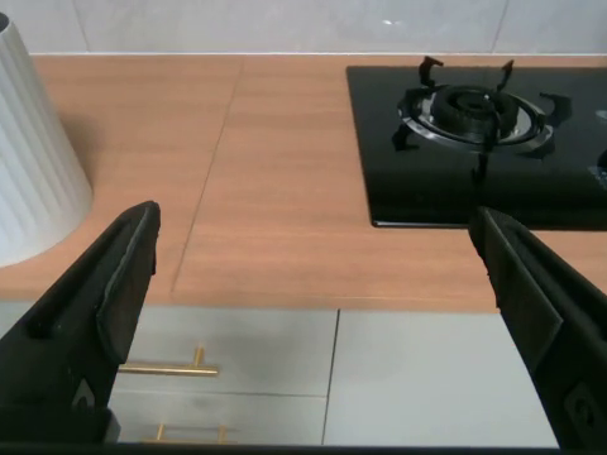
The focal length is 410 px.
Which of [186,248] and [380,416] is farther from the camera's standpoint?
[380,416]

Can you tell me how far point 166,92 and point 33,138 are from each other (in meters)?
0.274

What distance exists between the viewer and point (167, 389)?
50.4 centimetres

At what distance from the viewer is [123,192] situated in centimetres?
44.9

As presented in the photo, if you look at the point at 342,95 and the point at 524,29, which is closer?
the point at 342,95

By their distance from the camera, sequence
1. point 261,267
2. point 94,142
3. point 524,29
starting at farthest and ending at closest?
point 524,29 → point 94,142 → point 261,267

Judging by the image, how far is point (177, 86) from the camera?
61.9cm

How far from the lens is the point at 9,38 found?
32.3 centimetres

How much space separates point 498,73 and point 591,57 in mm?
279

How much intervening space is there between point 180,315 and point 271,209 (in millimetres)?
143

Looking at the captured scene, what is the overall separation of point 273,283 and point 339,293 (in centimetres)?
6.0

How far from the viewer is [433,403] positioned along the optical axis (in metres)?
0.527

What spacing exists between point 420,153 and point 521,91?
246mm

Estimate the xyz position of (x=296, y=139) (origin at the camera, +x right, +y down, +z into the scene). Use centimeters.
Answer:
(-1.0, -11.3, 52.9)

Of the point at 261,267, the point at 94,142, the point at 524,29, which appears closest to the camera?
the point at 261,267

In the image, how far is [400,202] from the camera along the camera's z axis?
452 millimetres

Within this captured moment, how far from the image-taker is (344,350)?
44.5cm

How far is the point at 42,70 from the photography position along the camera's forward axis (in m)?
0.656

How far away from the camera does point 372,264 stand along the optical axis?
396 mm

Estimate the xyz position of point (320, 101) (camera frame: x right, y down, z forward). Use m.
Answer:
(0.024, -0.183, 0.601)

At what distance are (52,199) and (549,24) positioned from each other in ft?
2.938

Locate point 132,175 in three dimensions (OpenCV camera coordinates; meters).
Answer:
(-0.199, -0.061, 0.471)

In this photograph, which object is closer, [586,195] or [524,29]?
[586,195]
